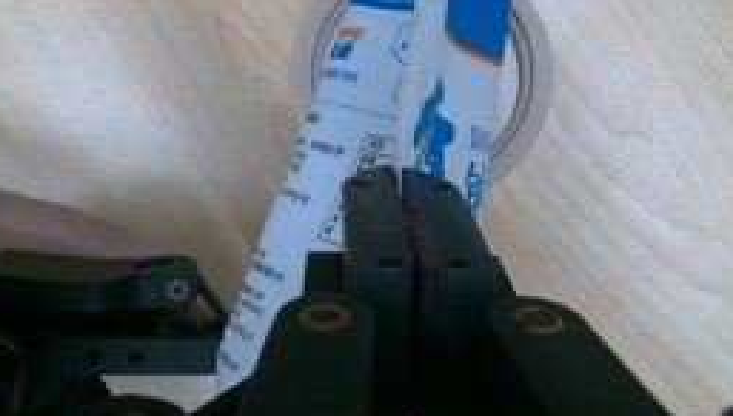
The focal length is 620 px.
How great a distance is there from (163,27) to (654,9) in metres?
0.220

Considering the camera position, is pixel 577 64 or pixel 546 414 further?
pixel 577 64

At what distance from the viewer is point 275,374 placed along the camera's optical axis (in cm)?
6.3

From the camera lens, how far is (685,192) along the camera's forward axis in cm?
28.2

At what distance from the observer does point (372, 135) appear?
160 millimetres

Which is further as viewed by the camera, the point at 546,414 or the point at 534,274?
the point at 534,274

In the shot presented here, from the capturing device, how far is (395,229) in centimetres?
9.2

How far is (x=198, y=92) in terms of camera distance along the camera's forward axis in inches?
10.94

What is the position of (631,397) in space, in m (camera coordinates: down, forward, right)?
(0.018, 0.061, 0.026)

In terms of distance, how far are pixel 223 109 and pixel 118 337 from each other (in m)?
0.148

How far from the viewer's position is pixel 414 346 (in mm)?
85

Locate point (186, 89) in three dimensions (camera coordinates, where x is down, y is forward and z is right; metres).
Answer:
(-0.054, 0.278, -0.082)

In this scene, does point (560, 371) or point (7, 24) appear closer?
point (560, 371)

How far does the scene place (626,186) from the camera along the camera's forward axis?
0.923 ft

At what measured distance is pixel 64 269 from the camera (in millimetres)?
152

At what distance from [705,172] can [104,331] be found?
0.842 ft

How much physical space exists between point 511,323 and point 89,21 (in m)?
0.267

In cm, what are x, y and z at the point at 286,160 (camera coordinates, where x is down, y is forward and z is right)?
(-2.1, 27.9, -3.6)

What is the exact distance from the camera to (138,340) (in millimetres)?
152

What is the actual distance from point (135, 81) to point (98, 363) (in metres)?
0.163

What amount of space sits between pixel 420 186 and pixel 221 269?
0.186 meters
